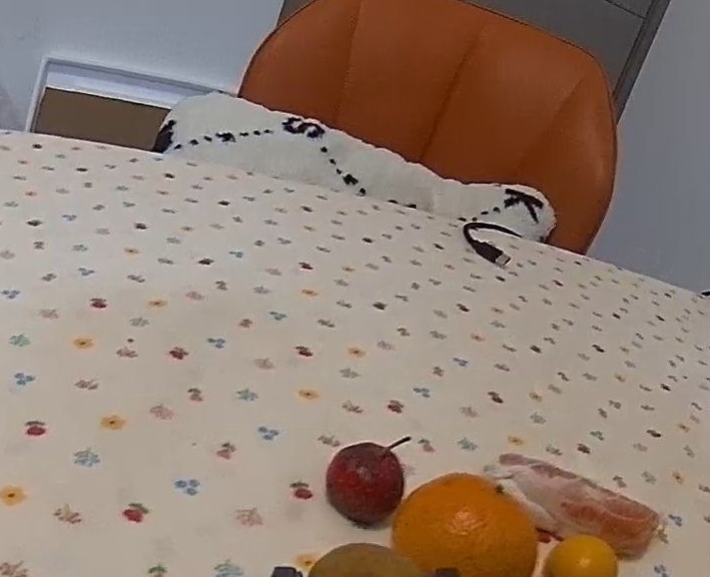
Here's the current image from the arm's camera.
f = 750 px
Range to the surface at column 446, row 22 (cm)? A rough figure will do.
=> 95 centimeters
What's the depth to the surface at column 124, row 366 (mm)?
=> 261 millimeters
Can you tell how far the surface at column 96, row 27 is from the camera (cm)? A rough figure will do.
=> 151 centimeters
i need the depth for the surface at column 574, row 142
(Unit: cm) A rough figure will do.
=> 88 centimeters
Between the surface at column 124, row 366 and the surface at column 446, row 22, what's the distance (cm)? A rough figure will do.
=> 81 centimeters
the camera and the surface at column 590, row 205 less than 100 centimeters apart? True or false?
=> True
